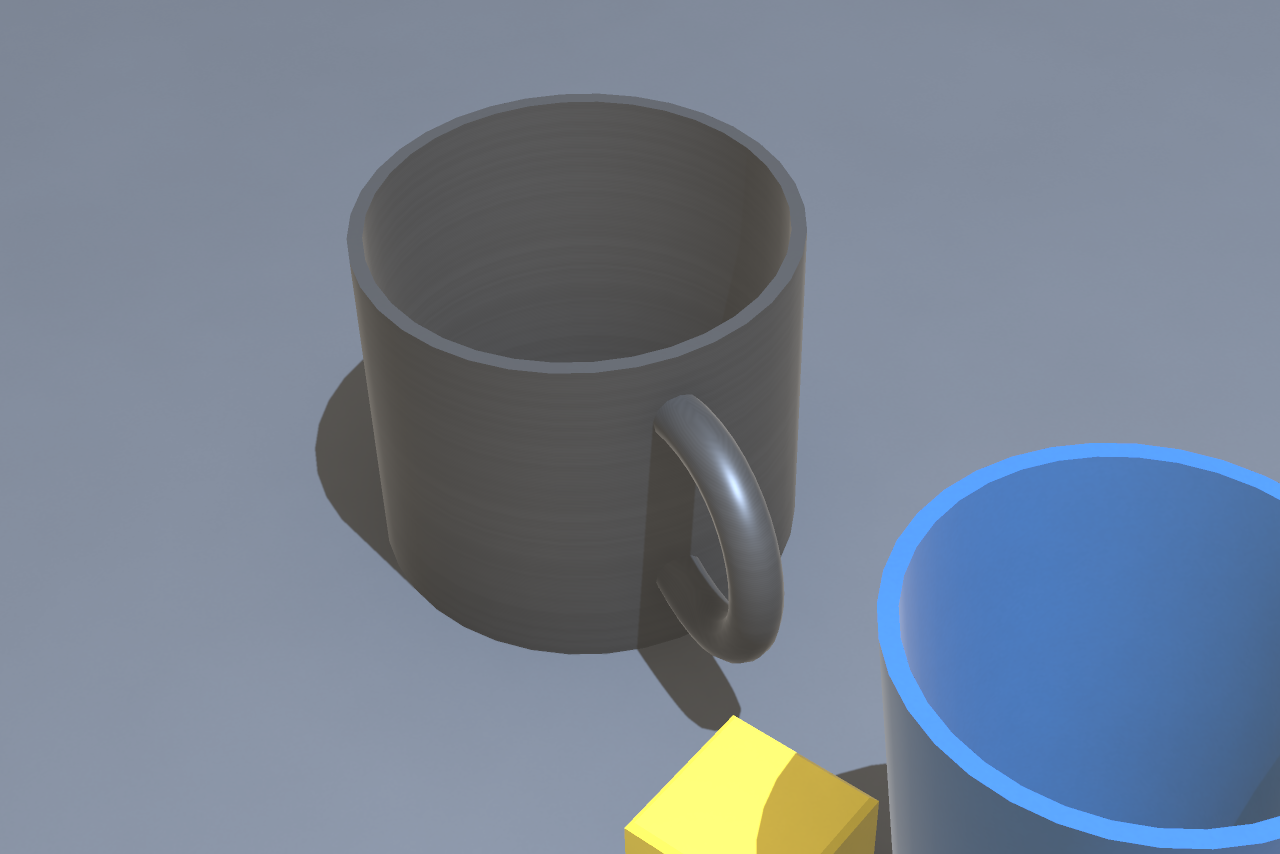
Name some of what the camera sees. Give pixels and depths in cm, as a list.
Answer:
- mug (597,449): 38.7 cm

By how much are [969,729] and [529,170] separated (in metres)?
0.17

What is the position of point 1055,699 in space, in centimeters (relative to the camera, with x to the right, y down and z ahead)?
(6.7, 4.4, 33.9)

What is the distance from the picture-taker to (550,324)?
47.7cm

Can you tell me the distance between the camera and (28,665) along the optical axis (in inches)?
16.77

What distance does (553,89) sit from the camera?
576mm

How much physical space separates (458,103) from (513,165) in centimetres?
13.4

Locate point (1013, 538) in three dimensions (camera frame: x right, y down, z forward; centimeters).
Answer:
(5.6, 1.7, 31.5)

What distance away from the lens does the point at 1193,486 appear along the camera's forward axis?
0.31 m

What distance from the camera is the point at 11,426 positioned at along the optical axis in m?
0.48

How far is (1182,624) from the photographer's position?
1.064 ft

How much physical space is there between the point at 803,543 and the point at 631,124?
0.10 m

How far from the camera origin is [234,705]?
41.7cm

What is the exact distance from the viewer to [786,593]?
43.7 cm

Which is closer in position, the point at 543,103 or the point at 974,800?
the point at 974,800

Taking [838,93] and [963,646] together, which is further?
[838,93]

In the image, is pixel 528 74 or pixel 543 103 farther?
pixel 528 74

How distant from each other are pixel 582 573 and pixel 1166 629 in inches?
4.91
